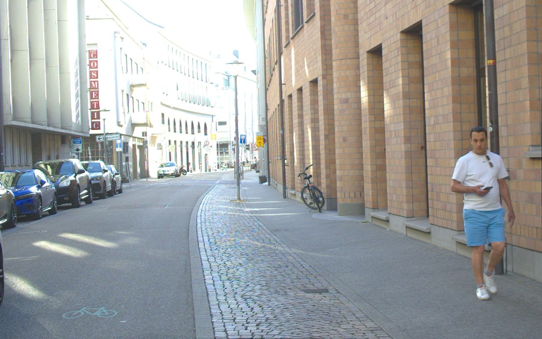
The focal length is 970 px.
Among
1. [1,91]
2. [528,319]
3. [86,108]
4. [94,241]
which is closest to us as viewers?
[528,319]

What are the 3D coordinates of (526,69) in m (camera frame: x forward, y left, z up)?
(10.76, -2.86, 1.07)

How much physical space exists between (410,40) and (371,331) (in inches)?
341

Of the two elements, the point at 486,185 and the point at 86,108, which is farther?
the point at 86,108

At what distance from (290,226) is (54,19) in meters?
30.2

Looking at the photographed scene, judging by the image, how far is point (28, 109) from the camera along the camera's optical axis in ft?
131

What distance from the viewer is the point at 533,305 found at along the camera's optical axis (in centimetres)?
925

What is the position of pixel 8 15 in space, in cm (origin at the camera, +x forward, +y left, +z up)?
(3636, 978, 560)

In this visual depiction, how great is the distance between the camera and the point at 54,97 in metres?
43.7

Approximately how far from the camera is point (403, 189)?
17.2 metres

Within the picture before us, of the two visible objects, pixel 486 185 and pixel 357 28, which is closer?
pixel 486 185

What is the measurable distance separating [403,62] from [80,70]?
3649 centimetres

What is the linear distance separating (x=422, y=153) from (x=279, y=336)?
27.9 feet

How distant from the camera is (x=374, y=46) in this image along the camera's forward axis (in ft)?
63.7

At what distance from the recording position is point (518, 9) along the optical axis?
36.0 feet

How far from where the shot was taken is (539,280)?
34.7 ft

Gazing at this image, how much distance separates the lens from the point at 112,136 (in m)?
57.1

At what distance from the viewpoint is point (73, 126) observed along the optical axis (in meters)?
50.9

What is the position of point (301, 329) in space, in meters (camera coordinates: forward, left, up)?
(8.69, -0.29, -1.46)

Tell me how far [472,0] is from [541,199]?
142 inches

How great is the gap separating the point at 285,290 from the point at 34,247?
7.12 meters

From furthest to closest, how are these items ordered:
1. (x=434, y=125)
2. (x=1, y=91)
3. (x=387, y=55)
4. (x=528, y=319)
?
(x=1, y=91)
(x=387, y=55)
(x=434, y=125)
(x=528, y=319)
